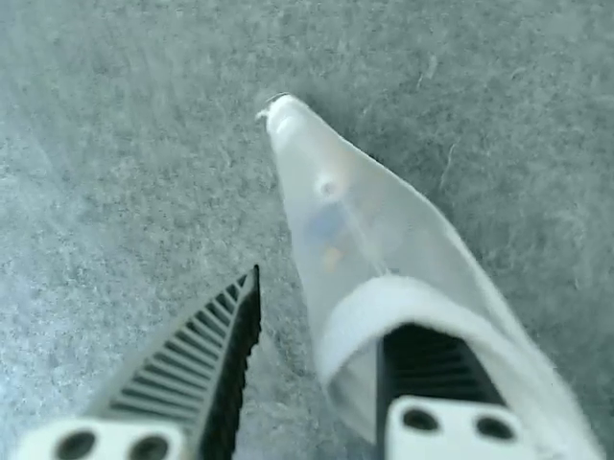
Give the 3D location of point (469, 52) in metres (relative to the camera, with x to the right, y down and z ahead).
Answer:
(0.113, -0.126, 0.302)

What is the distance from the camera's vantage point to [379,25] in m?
0.30

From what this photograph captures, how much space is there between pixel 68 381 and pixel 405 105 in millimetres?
291

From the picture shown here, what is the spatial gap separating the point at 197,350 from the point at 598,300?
0.963 ft

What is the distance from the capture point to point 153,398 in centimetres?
8.3

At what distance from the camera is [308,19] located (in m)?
0.30

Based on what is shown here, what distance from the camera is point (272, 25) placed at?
304mm

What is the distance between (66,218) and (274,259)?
143 millimetres

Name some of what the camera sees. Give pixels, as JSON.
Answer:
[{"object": "translucent pouch", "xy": [385, 241]}]

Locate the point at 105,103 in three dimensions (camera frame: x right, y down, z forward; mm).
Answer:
(-139, -89, 300)

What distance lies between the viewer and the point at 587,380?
286mm

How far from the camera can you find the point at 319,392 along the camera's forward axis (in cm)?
28.6

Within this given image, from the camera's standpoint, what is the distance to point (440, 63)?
30.2cm

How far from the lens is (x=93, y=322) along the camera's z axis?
28.8 centimetres

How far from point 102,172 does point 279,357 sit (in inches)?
6.83
